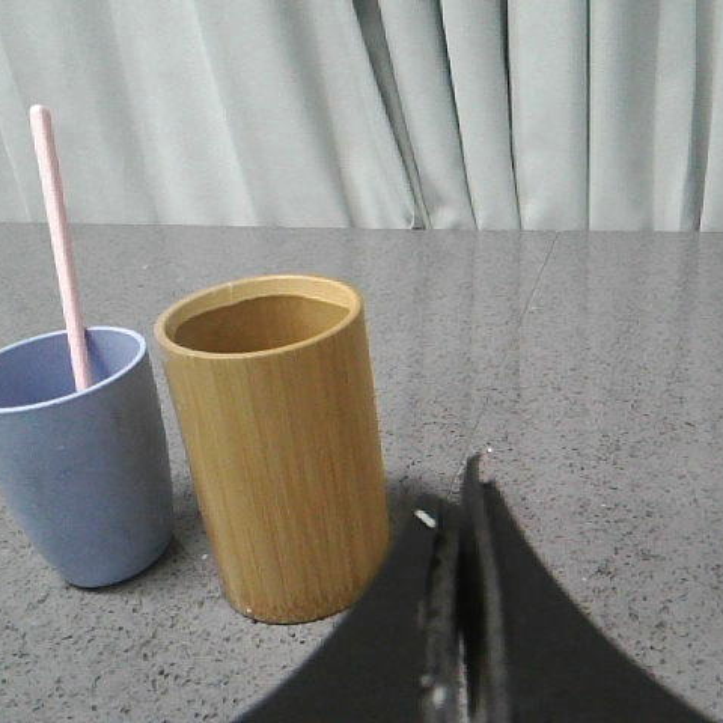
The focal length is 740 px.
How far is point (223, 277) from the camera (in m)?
0.723
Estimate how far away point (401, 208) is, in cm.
81.8
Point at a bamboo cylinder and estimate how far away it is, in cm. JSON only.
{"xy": [276, 443], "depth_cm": 28.1}
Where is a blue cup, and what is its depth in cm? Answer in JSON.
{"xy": [70, 454], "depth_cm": 30.6}
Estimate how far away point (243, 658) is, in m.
0.307
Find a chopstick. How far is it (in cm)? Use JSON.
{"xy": [61, 240], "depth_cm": 35.0}
